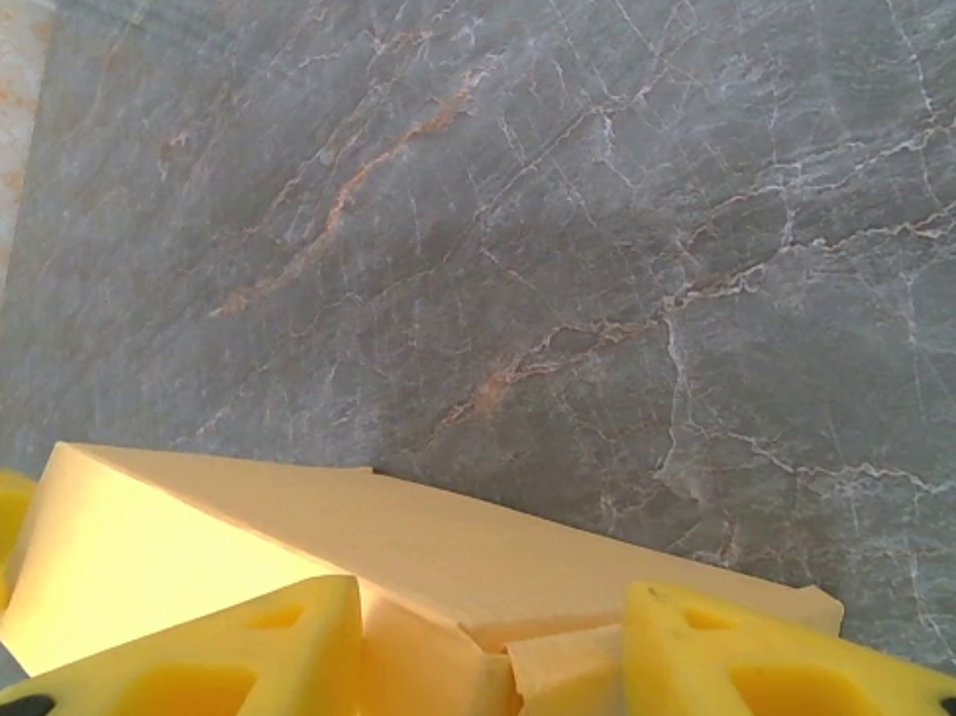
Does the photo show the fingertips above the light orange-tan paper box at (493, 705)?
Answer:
yes
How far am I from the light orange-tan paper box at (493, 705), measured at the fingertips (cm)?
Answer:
1.3
